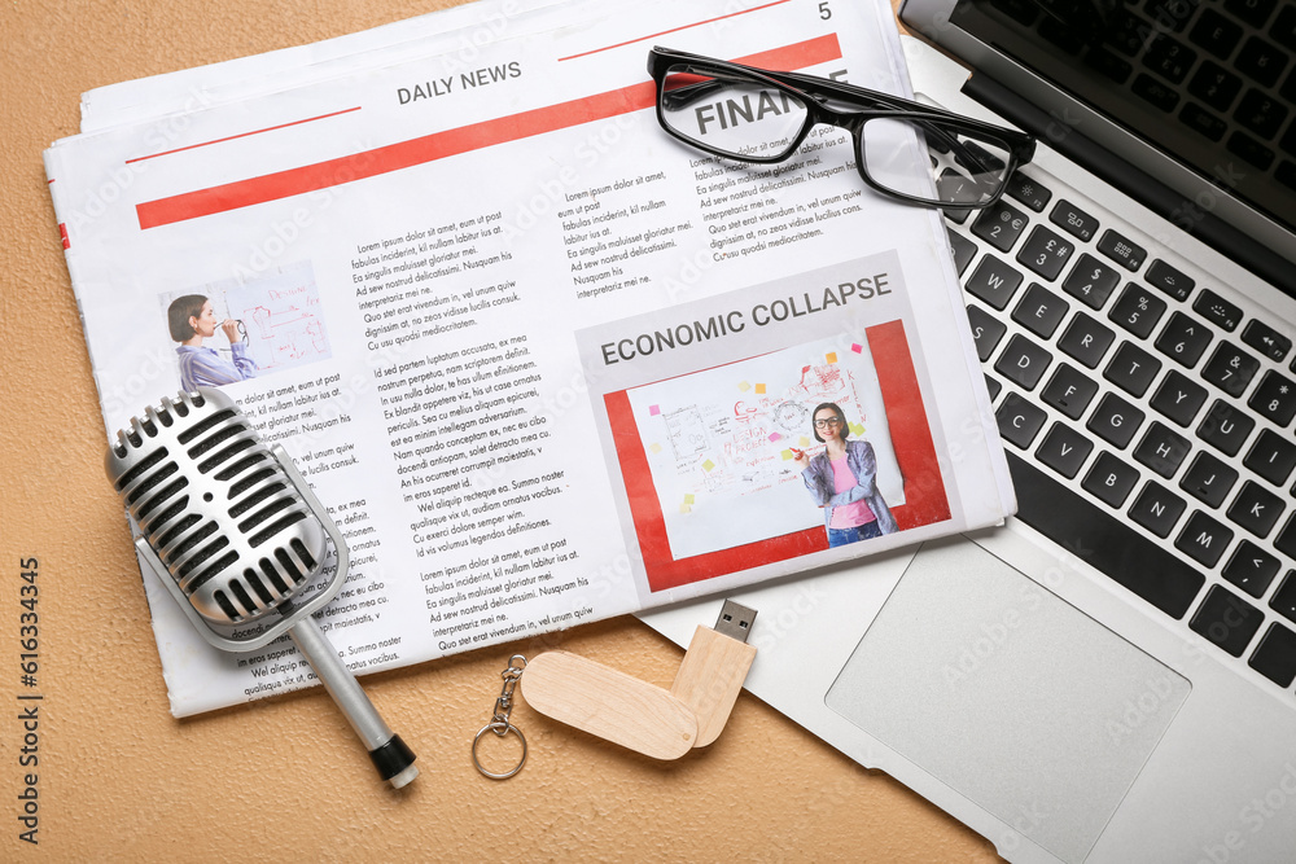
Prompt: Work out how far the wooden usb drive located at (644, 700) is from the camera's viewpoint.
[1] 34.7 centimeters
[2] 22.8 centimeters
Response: 1

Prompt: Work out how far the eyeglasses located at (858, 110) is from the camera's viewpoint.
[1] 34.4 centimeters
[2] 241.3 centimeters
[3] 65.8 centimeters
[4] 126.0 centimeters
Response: 1

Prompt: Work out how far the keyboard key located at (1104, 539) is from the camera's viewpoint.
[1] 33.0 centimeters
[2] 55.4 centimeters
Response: 1

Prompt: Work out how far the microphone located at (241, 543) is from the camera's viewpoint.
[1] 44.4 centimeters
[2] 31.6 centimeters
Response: 2

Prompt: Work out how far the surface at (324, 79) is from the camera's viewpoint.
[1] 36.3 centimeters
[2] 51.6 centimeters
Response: 1

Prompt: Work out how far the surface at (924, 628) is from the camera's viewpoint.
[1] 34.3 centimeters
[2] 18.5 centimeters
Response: 1

